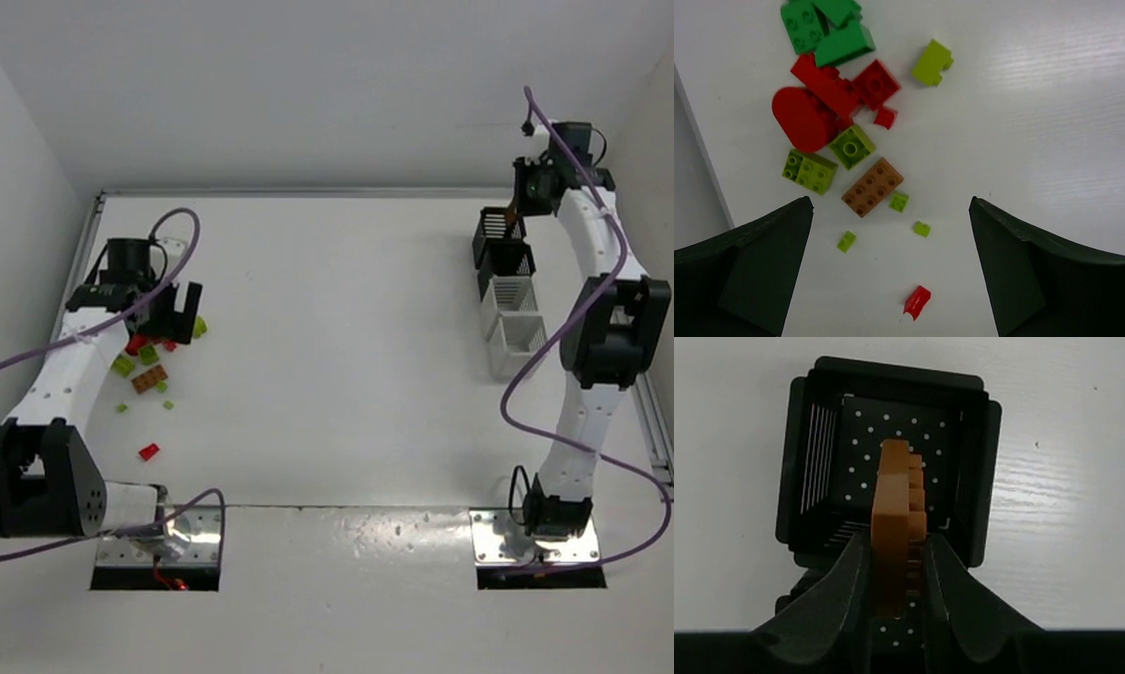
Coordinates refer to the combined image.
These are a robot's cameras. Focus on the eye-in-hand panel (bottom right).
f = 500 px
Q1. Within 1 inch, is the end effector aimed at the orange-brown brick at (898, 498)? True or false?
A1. True.

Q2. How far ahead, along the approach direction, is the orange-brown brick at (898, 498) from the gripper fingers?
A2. 5 millimetres.

